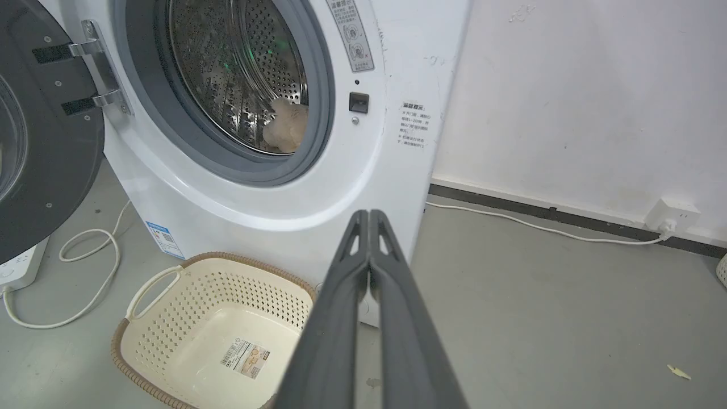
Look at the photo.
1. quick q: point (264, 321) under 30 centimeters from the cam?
No
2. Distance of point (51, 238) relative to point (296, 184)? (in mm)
Best guess: 882 millimeters.
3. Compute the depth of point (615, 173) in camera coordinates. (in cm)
That's 73.4 centimeters.
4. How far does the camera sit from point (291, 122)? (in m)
About 0.594 meters.
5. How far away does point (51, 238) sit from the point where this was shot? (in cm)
About 77.1 centimeters.
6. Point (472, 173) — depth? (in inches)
Approximately 34.4 inches.
